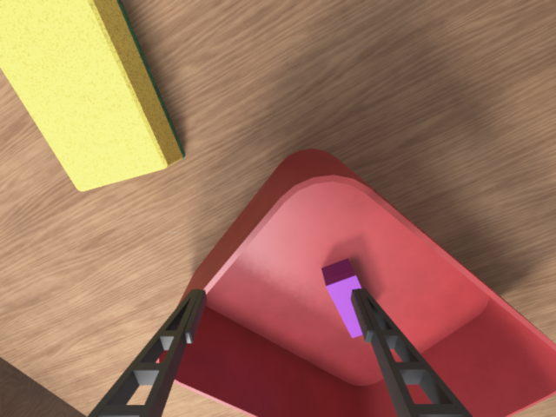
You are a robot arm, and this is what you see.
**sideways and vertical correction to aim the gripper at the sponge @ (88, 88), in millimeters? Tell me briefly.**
114 millimeters left and 88 millimeters up, then it's aligned.

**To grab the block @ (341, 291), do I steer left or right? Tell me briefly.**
Right.

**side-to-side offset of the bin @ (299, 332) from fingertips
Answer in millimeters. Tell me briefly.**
Looks like 24 millimeters right.

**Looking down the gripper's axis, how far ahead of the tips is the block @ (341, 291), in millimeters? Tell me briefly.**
Looks like 77 millimeters.

